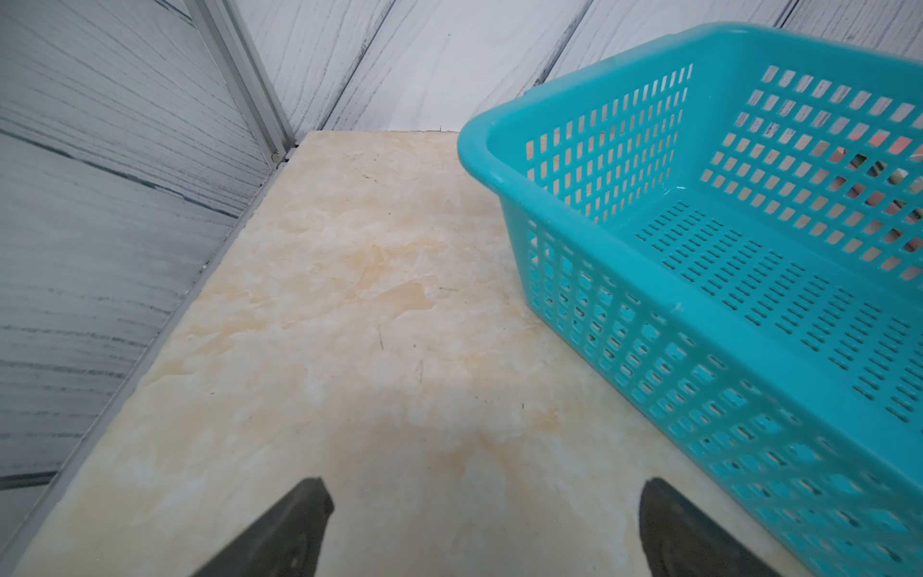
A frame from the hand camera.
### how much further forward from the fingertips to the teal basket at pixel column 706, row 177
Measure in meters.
0.228 meters

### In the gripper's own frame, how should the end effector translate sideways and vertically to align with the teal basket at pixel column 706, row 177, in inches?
right: 7.8 inches and up: 2.2 inches

